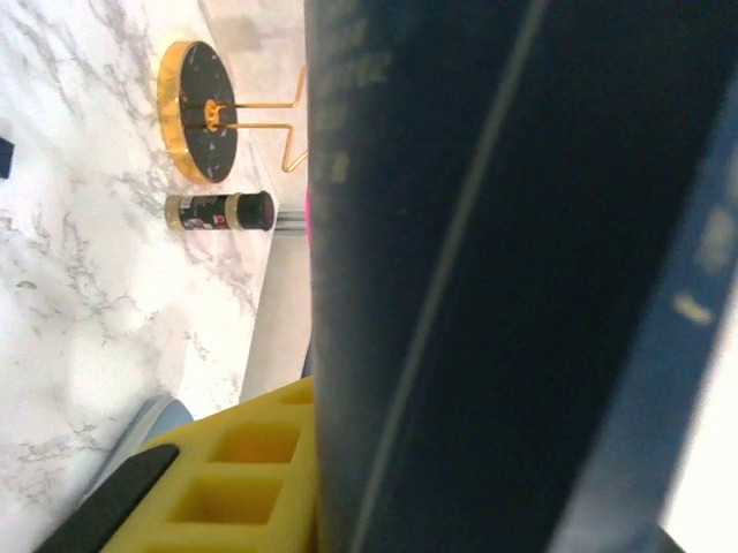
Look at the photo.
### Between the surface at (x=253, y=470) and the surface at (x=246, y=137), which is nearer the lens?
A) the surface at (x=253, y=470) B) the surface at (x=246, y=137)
A) the surface at (x=253, y=470)

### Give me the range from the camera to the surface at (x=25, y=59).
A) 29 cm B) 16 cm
A) 29 cm

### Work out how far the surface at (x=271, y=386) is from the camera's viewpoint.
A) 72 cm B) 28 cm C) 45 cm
A) 72 cm

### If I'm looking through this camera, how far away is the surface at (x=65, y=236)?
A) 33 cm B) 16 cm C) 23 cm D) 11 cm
A) 33 cm

